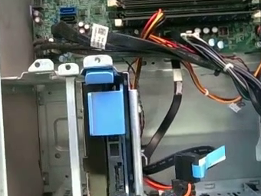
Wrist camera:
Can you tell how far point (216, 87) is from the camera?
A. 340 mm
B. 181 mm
A
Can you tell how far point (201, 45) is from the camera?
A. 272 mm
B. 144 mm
A
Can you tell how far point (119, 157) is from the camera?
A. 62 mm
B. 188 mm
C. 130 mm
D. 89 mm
B
